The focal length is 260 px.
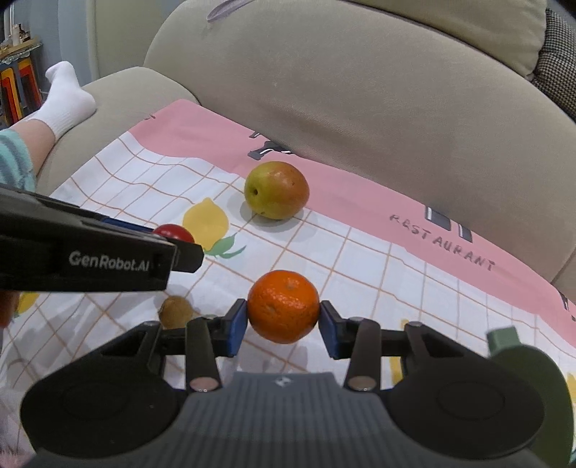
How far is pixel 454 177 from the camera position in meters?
0.33

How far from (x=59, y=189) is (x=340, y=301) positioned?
0.38m

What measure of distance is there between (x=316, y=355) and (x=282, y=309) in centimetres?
9.7

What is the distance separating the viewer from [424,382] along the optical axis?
0.177ft

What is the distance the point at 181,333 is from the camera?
0.09 metres

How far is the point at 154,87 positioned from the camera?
0.42m

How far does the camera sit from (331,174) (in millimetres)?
364

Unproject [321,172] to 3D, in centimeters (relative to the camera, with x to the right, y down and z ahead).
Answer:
(5.1, -9.7, 36.2)

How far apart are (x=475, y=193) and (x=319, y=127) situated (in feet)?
0.86

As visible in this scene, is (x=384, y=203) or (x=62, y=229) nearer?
(x=62, y=229)

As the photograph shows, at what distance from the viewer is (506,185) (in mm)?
299

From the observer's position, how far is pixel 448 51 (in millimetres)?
272

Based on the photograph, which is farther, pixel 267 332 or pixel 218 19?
pixel 218 19

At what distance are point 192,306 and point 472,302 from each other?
29.4cm

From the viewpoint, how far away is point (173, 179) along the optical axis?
31.1 cm

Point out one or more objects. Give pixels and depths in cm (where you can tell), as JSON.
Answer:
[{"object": "orange", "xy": [283, 306], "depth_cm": 12.3}, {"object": "white ribbed sock", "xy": [67, 101]}, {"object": "cloth", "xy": [360, 266], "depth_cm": 26.1}, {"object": "tomato", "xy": [174, 232]}]

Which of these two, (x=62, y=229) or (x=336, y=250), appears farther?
(x=336, y=250)

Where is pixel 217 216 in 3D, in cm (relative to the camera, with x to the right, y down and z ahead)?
(-7.0, -2.8, 27.8)
